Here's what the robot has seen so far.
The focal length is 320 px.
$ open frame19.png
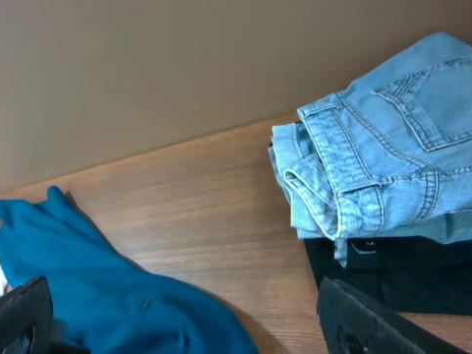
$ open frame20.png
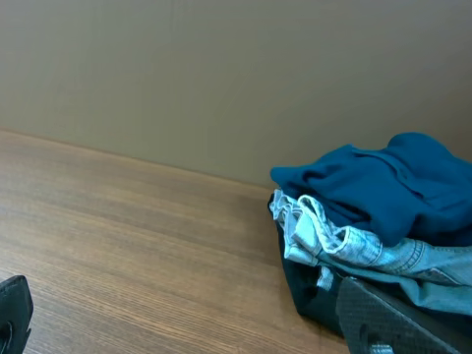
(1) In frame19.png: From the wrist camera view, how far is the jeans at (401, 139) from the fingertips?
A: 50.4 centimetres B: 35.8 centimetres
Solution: B
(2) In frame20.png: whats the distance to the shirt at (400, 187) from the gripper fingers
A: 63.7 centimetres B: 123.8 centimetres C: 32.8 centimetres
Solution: C
